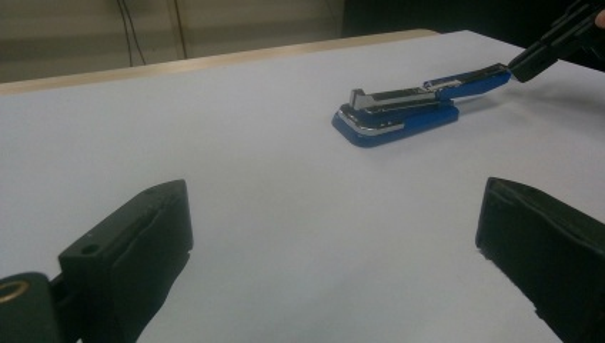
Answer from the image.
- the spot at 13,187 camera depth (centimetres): 22
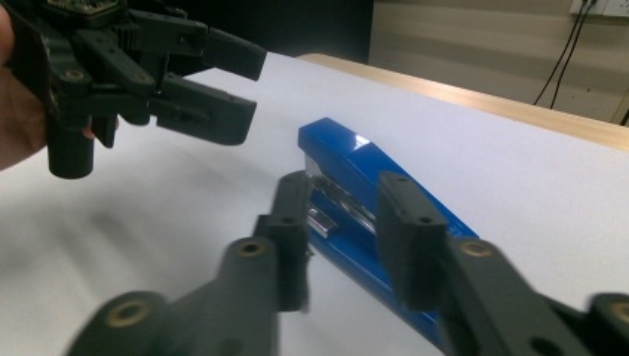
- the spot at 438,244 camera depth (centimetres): 7
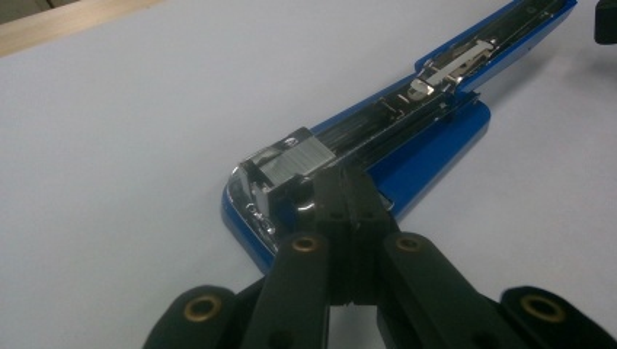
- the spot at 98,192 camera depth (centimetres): 14
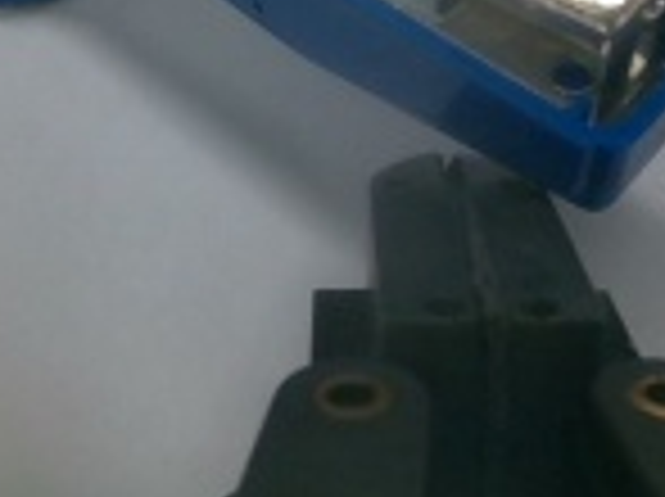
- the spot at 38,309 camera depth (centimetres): 12
